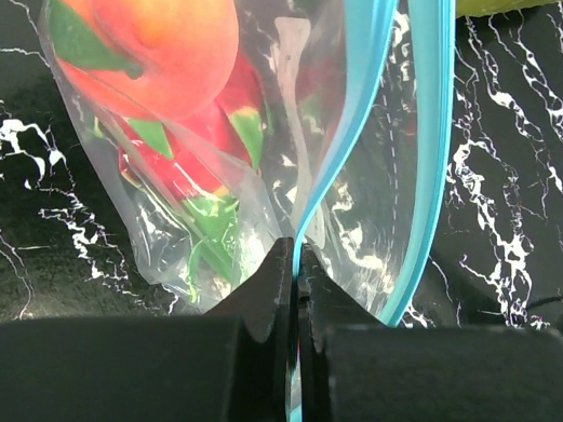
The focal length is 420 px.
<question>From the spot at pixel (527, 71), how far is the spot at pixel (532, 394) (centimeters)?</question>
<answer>48.6 cm</answer>
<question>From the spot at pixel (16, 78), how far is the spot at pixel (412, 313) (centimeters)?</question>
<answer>35.2 cm</answer>
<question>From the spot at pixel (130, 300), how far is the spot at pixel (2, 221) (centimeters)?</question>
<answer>9.4 cm</answer>
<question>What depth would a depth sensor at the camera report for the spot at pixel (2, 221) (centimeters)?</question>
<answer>27.4 cm</answer>
